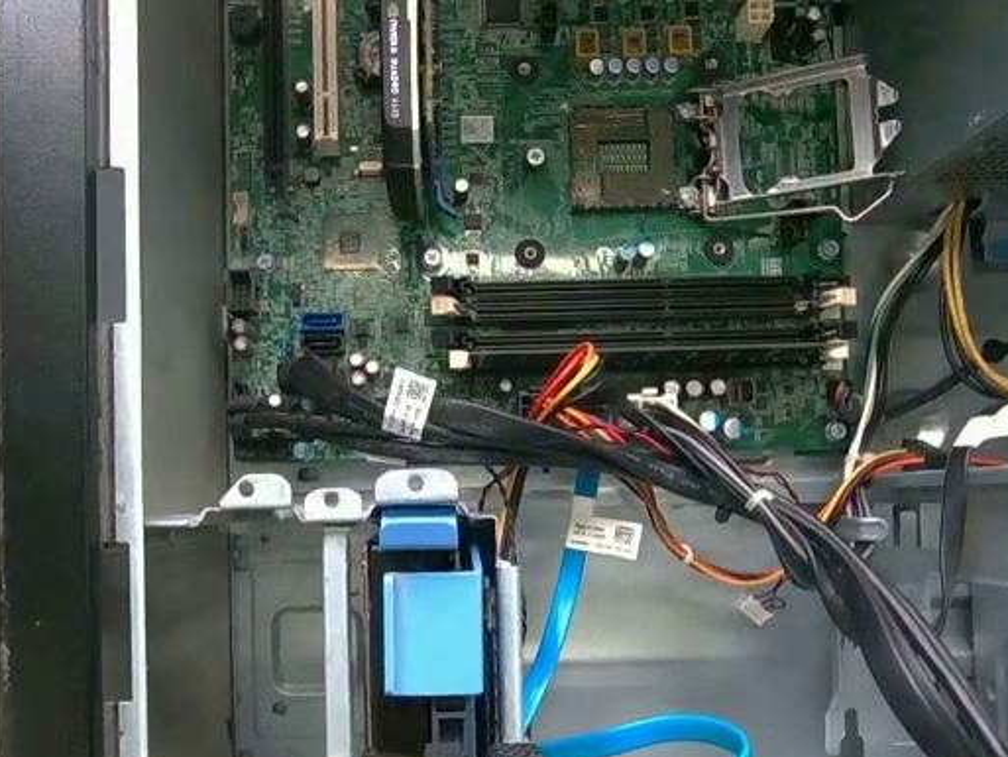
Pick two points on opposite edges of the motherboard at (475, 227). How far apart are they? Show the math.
Real size: about 24.3 cm
Edge pixels: (226, 227), (841, 227)
Apparent size = 841 - 226 = 615 px
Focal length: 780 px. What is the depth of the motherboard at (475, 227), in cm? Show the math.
Depth = focal length * real size / apparent size = 780 * 24.3 / 615 = 30.8 cm
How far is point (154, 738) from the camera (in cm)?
22.2
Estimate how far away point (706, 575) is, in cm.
30.3
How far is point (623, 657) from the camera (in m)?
0.321
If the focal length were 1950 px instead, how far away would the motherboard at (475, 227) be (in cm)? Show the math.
Depth = focal length * real size / apparent size = 1950 * 24.3 / 615 = 77.0 cm
